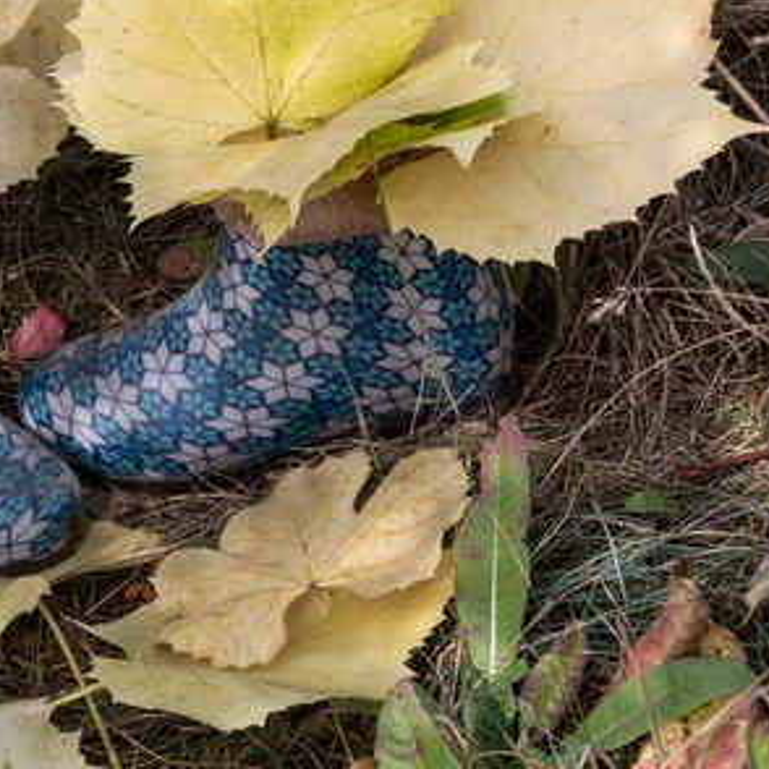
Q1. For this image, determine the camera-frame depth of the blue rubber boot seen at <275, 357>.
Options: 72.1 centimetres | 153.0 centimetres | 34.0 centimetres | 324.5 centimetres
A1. 153.0 centimetres

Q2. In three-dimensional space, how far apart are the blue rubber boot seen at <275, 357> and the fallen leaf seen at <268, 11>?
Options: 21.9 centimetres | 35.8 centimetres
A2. 21.9 centimetres

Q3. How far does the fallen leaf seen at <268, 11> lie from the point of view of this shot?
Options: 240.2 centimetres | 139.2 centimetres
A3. 139.2 centimetres

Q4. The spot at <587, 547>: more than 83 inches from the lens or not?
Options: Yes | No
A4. No

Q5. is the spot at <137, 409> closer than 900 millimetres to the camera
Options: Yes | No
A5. No

